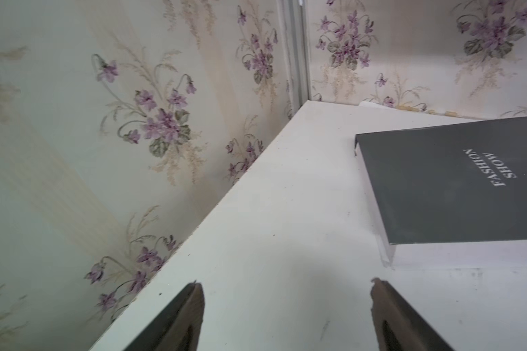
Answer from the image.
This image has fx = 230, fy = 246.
The grey book located at (513, 179) — left of the gripper or not? (yes/no)
=> No
What's the depth of the grey book located at (513, 179) in this frame? Measure in millimetres.
=> Approximately 228 mm
